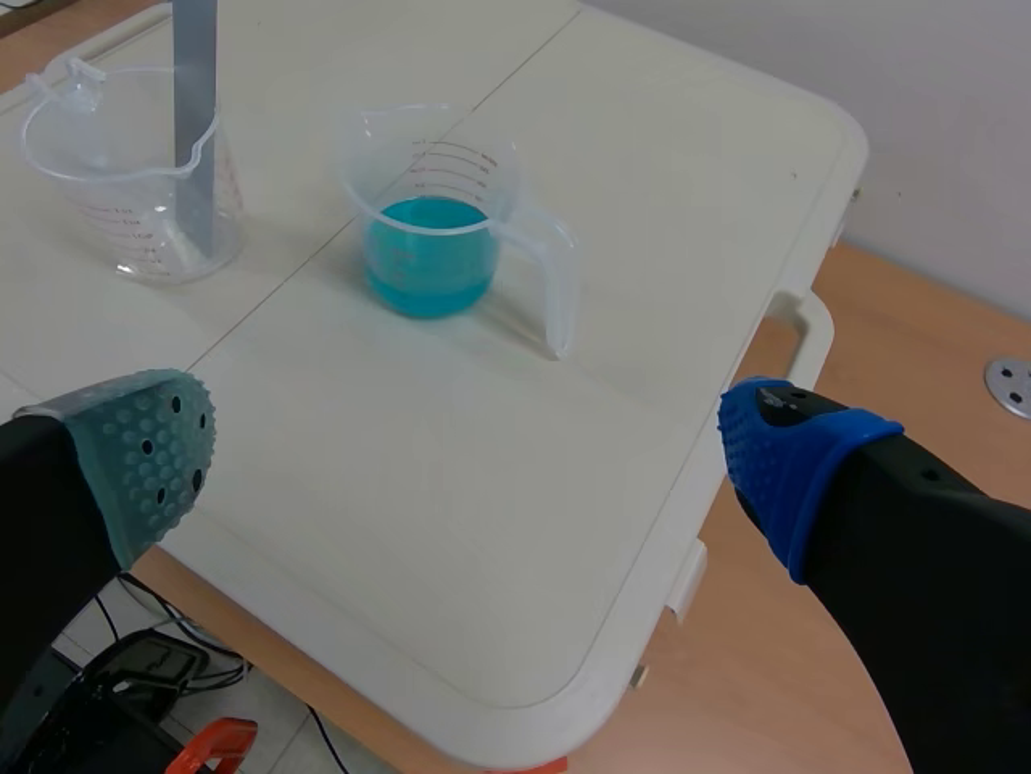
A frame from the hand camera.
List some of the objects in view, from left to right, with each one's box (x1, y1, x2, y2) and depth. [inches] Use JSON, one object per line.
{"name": "empty clear measuring cup", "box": [21, 60, 242, 282], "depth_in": 12.1}
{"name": "grey flat metal ruler", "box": [172, 0, 217, 256], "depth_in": 12.4}
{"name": "empty clear measuring cup", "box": [343, 105, 577, 358], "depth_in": 14.6}

